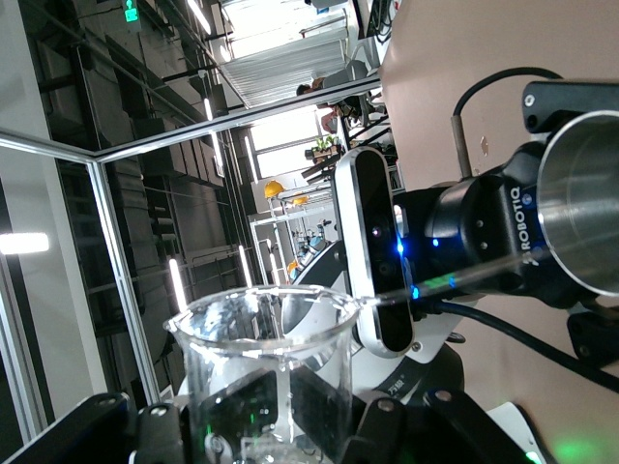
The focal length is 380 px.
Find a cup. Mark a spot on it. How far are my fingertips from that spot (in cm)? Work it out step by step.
Where the fingertips would meet: at (287, 369), depth ≈ 16.4 cm
Cup: at (267, 348), depth ≈ 9.2 cm
Forward = object depth - fingertip depth = 9.2 - 16.4 = -7.2 cm
Right of the fingertips ≈ 0.0 cm
Down from the fingertips ≈ -3.1 cm
Straight-line distance = √(forward² + right² + down²) = √((-7.2)² + 0.0² + (-3.1)²) = 7.8 cm
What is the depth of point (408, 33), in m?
0.931
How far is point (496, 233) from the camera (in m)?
0.207
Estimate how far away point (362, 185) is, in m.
0.222
